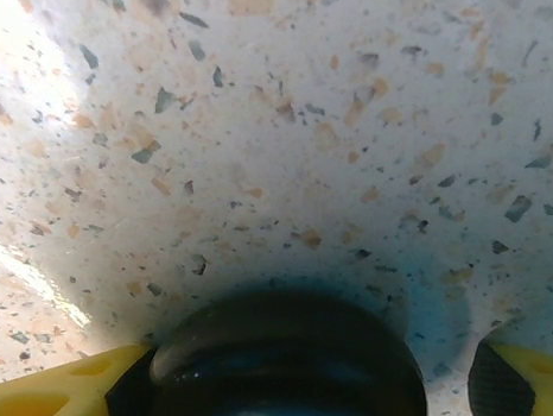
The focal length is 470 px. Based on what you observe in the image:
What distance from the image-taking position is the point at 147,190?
0.071 meters

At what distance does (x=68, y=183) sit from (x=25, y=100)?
0.013m

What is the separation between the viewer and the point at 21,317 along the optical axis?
0.090 meters

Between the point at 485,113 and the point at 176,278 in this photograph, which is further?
the point at 176,278

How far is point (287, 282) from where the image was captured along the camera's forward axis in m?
0.080

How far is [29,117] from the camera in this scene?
6.6 cm

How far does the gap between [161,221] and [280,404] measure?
33 mm

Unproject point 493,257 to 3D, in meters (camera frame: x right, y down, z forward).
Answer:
(0.036, 0.008, 0.074)

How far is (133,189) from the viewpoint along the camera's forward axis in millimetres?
71

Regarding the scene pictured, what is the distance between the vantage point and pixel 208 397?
0.234 ft

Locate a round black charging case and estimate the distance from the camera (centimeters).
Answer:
(285, 390), 6.9 centimeters

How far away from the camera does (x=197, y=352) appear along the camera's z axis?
0.073 metres

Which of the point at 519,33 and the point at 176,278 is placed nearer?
the point at 519,33

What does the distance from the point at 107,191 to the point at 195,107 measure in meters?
0.020

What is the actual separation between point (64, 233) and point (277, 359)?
0.040 m

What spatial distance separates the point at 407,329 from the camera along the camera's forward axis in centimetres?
8.6

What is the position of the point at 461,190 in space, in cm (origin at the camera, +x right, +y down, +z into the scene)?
(2.8, -0.3, 6.7)

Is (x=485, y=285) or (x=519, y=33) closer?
(x=519, y=33)
